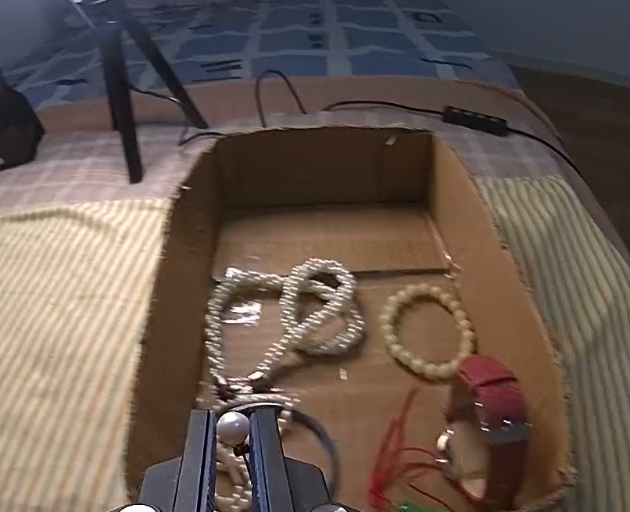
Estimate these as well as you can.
camera depth of the tripod seen at [125, 92] ... 40.2cm
larger camera distance the cardboard box seen at [456, 173] or pixel [234, 428] ... The cardboard box seen at [456, 173]
camera-nearest of pixel [402, 474] and pixel [137, 189] ... Pixel [402, 474]
pixel [163, 447] observed depth ... 18.5cm
pixel [45, 209] distance from lens ... 37.0cm
estimated depth of pixel [278, 17] ... 89.6cm
pixel [88, 484] z distance from camera ... 20.2cm
